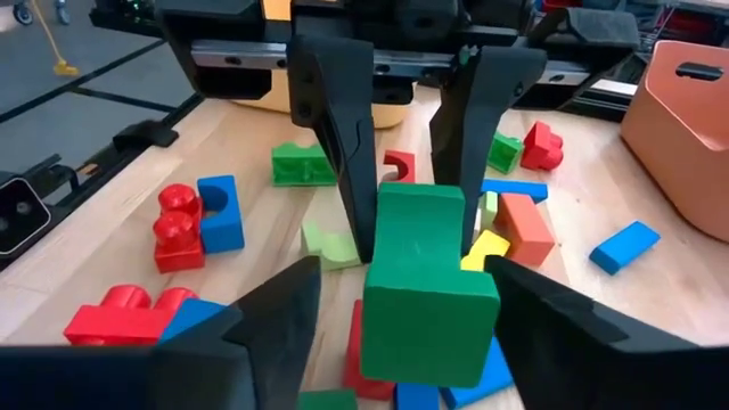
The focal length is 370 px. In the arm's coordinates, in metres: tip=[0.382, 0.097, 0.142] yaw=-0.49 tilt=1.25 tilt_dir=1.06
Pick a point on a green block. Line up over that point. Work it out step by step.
Green block: at (431, 302)
Going straight down, the gripper lands at: (402, 269)
Error right in the picture: about 0.002 m
Error up in the picture: about -0.024 m
Picture right, in the arm's axes = (cos(yaw), sin(yaw)) = (cos(-0.49), sin(-0.49)) = (0.882, -0.471)
Picture up, in the arm's axes = (-sin(yaw), cos(yaw)) = (0.471, 0.882)
Move = error right * picture right + error up * picture up = 0.002 * (0.882, -0.471) + (-0.024) * (0.471, 0.882) = (-0.010, -0.022) m
New position = tip + move = (0.382, 0.097) + (-0.010, -0.022) = (0.372, 0.075) m
Length of the move = sqrt((-0.010)^2 + (-0.022)^2) = 0.024 m
Already lined up (within 0.02 m)? 0.024 >= 0.02, so no
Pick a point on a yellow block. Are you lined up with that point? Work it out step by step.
Yellow block: at (492, 245)
Going straight down, the gripper lands at: (402, 269)
Error right in the picture: about 0.104 m
Error up in the picture: about 0.146 m
Picture right, in the arm's axes = (cos(yaw), sin(yaw)) = (cos(-0.49), sin(-0.49)) = (0.882, -0.471)
Picture up, in the arm's axes = (-sin(yaw), cos(yaw)) = (0.471, 0.882)
Move = error right * picture right + error up * picture up = 0.104 * (0.882, -0.471) + 0.146 * (0.471, 0.882) = (0.160, 0.080) m
New position = tip + move = (0.382, 0.097) + (0.160, 0.080) = (0.542, 0.177) m
Length of the move = sqrt(0.160^2 + 0.080^2) = 0.179 m
Lined up (within 0.02 m)? 0.179 >= 0.02, so no
